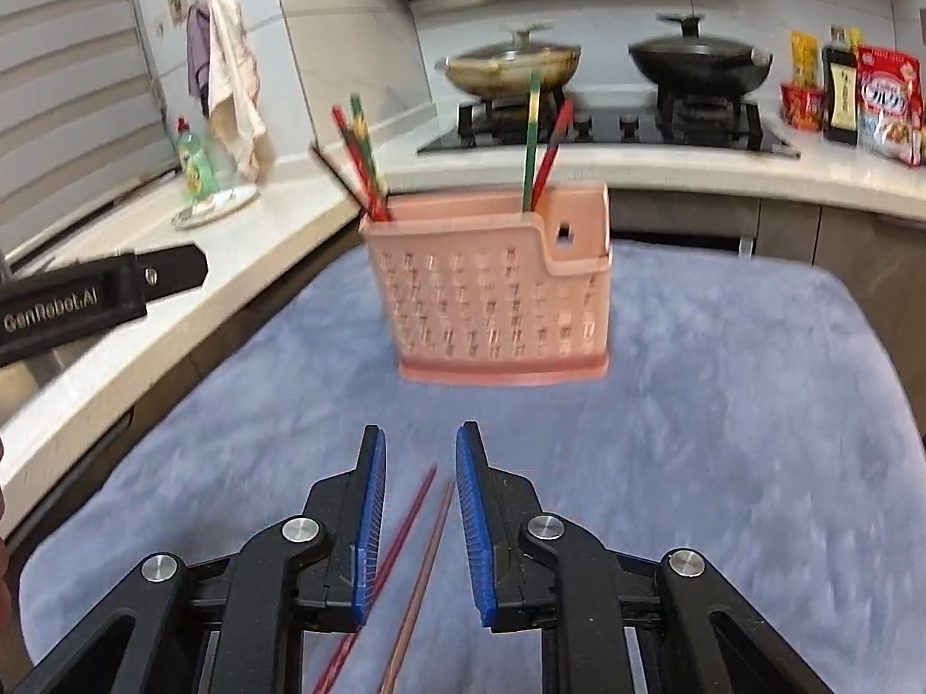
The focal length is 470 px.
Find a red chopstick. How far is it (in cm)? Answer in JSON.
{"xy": [567, 108], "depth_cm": 31.2}
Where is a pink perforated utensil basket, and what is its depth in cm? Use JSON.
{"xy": [492, 294], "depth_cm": 34.4}
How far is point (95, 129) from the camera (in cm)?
83.0
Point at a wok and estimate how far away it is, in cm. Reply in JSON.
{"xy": [688, 64], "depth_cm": 64.9}
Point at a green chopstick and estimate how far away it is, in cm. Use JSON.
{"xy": [534, 84], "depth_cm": 30.5}
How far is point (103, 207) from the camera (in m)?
0.90
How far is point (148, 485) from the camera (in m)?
0.35
